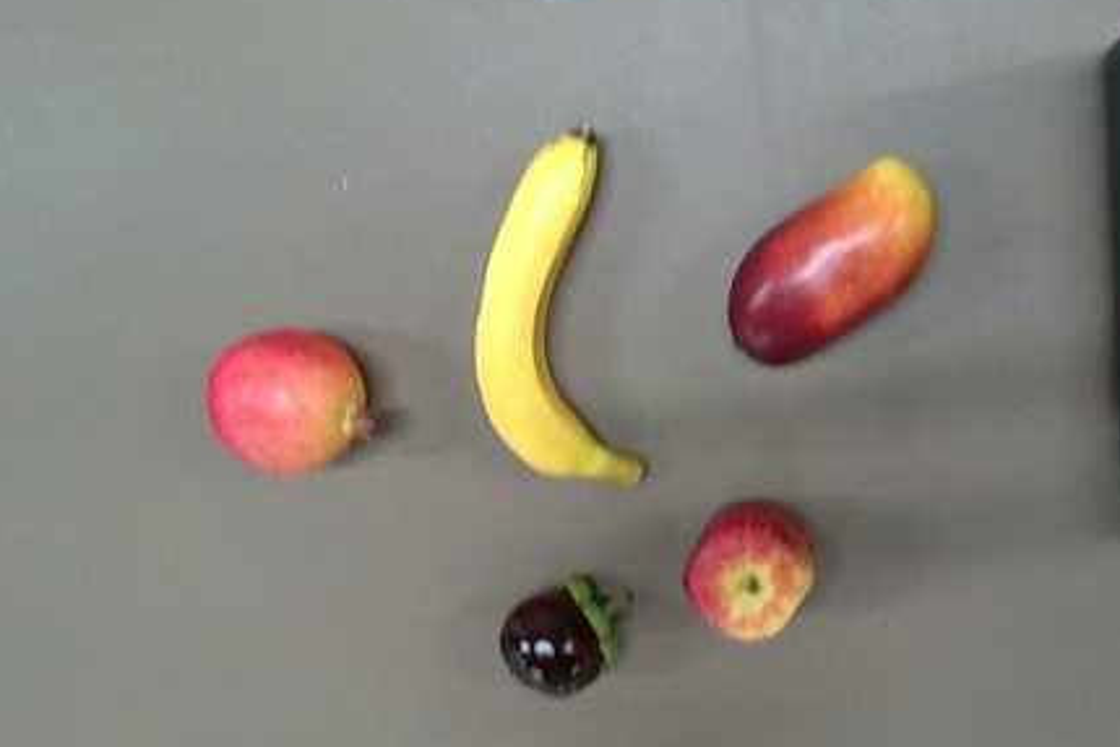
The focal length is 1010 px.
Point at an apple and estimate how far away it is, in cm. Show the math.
Position in the image: (751, 568)
Opposite edges: (714, 625), (790, 511)
Apparent size = √((790 − 714)² + (625 − 511)²) = 137 px
True size ≈ 7.4 cm
Distance = focal length × true size ÷ apparent size = 1010 × 7.4 ÷ 137 = 54.6 cm
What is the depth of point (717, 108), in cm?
52.5
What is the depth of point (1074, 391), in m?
0.550
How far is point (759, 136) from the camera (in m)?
0.527
